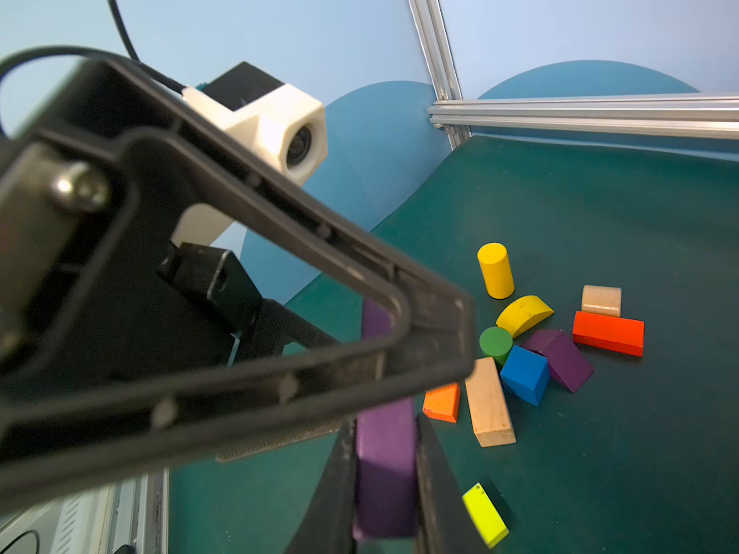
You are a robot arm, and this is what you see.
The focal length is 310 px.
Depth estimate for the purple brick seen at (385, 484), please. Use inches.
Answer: Roughly 3.1 in.
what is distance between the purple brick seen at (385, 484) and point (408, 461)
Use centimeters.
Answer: Roughly 0.7 cm.
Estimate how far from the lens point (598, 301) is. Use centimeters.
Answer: Roughly 29.3 cm.
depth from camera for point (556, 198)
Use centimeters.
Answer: Roughly 42.8 cm.
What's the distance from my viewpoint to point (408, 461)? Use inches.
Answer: Roughly 3.2 in.
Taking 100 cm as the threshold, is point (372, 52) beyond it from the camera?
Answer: No.
